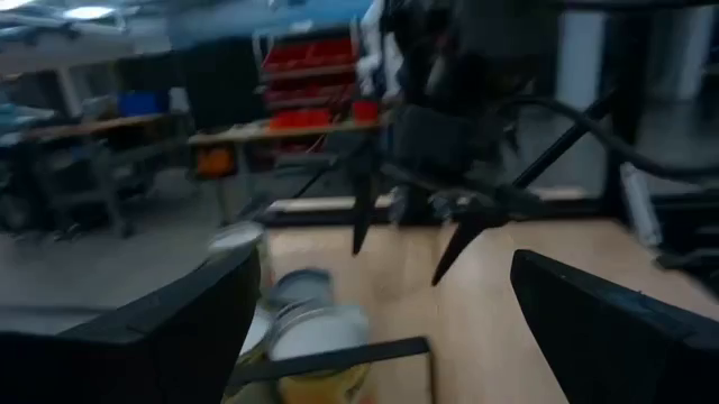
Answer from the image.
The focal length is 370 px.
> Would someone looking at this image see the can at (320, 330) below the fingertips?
Yes.
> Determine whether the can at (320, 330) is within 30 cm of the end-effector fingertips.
Yes.
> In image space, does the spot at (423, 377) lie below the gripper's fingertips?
Yes.
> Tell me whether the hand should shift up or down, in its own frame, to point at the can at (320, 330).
Down.
